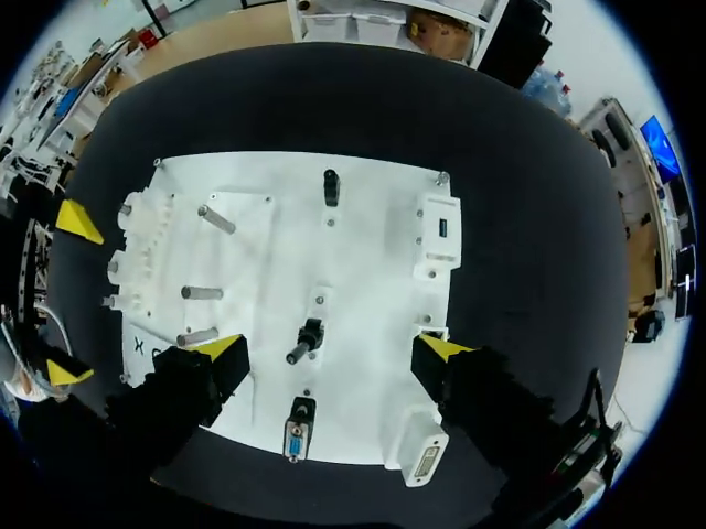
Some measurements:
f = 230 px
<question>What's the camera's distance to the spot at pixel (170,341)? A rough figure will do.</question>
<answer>Close to 15 centimetres.</answer>
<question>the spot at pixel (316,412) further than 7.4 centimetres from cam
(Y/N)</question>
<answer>Y</answer>
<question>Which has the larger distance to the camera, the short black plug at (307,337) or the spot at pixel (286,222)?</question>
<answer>Looks like the spot at pixel (286,222).</answer>
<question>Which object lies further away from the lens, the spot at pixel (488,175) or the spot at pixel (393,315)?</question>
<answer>I think the spot at pixel (488,175).</answer>
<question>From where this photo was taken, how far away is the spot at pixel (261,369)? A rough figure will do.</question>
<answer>It's roughly 15 centimetres from the lens.</answer>
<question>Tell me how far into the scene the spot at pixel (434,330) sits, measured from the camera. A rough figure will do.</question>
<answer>The spot at pixel (434,330) sits about 14 centimetres away.</answer>
